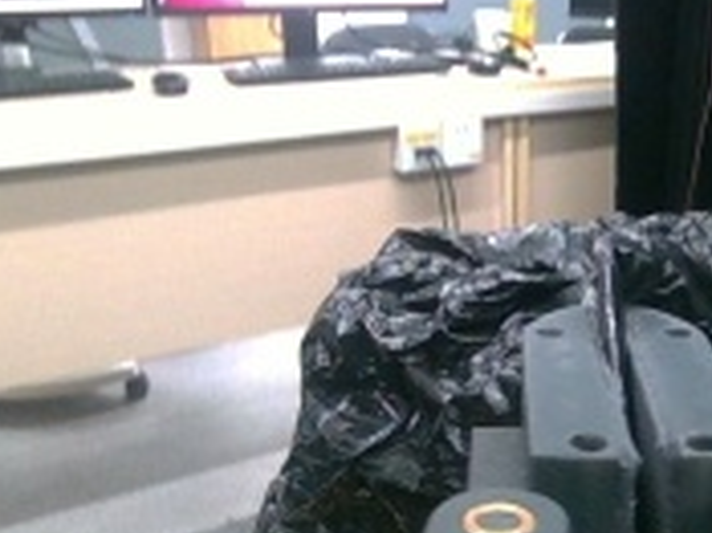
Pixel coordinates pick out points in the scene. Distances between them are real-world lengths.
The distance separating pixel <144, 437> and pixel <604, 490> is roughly 195 centimetres.
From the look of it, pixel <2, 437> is 198 centimetres from the camera.
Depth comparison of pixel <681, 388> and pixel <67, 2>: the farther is pixel <67, 2>.
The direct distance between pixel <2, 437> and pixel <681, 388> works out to 207 centimetres.
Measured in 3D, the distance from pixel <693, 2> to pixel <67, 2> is 110 centimetres.
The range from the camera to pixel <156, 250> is 152 centimetres.
